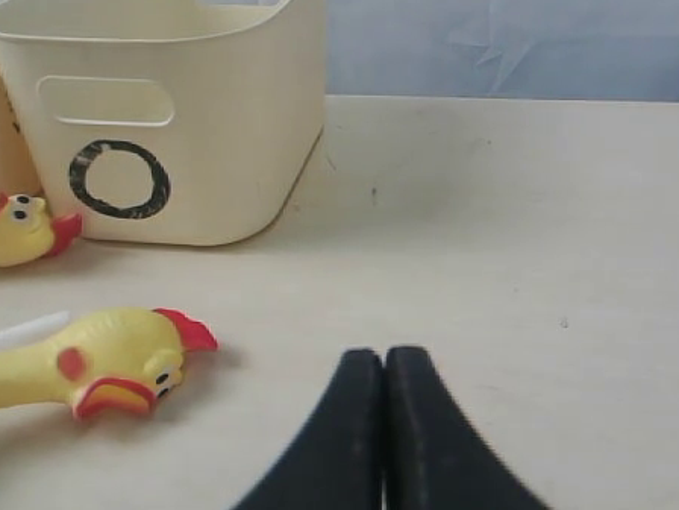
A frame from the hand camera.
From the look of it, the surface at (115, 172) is 463 mm from the camera.
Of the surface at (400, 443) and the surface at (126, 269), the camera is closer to the surface at (400, 443).
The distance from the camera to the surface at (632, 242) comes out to 474 mm.
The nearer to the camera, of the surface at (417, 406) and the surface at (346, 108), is the surface at (417, 406).
